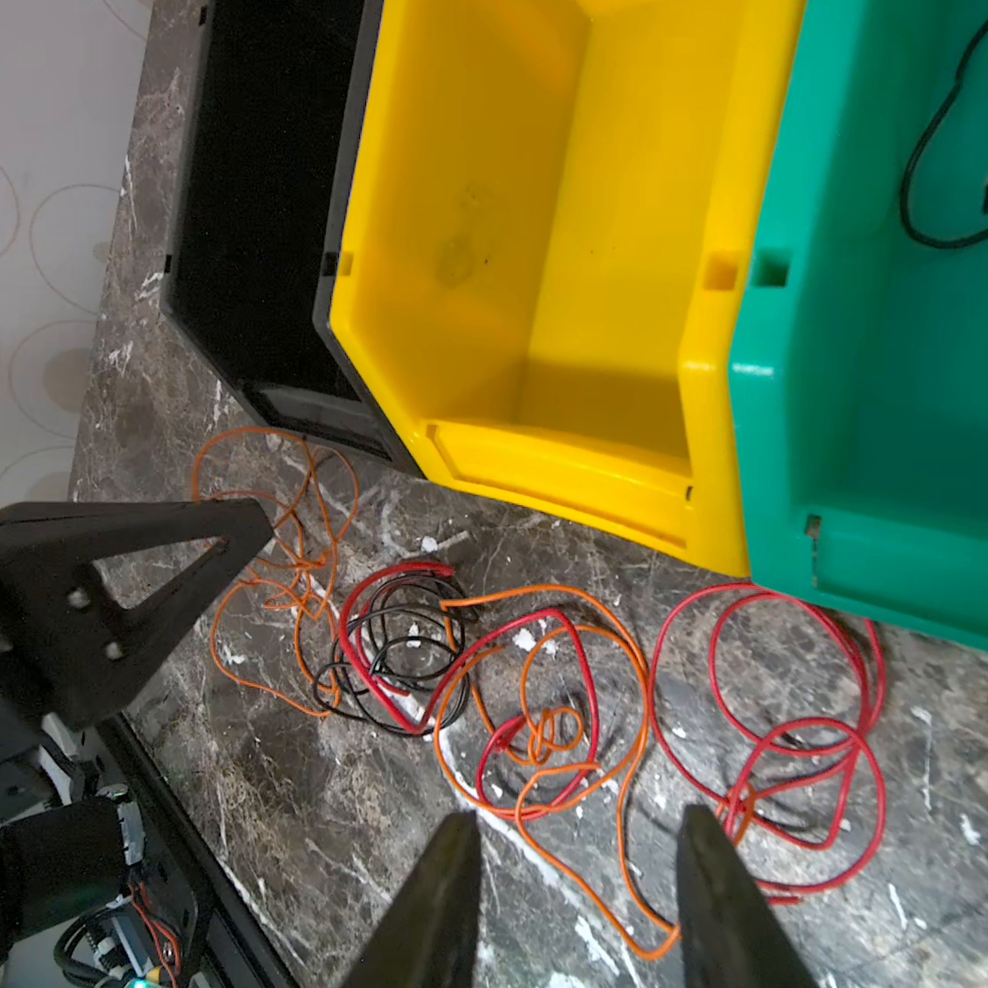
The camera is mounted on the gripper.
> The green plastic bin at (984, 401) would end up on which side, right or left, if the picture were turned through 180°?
left
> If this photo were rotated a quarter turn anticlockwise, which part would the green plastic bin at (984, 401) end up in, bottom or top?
top
